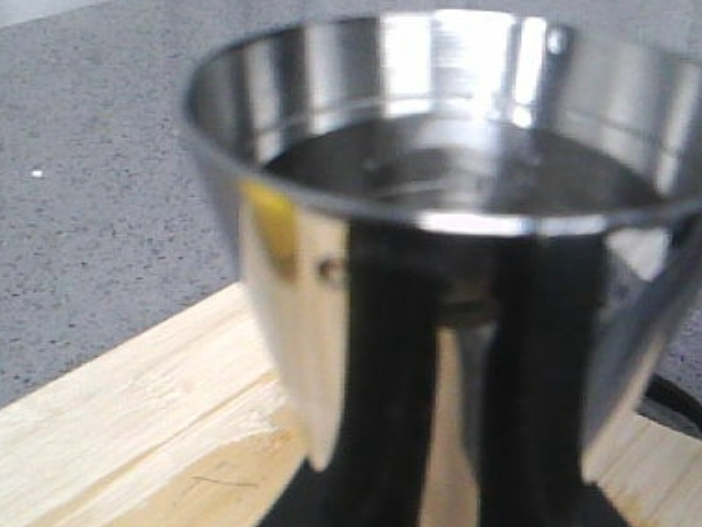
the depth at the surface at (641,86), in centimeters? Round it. 11 centimeters.
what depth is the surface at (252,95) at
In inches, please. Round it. 4 inches.
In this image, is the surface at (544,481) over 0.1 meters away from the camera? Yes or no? No.
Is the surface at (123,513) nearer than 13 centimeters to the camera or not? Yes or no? No.
